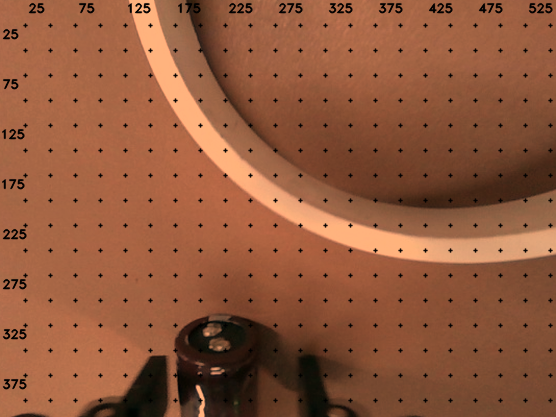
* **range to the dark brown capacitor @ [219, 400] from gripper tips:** 0.03 m
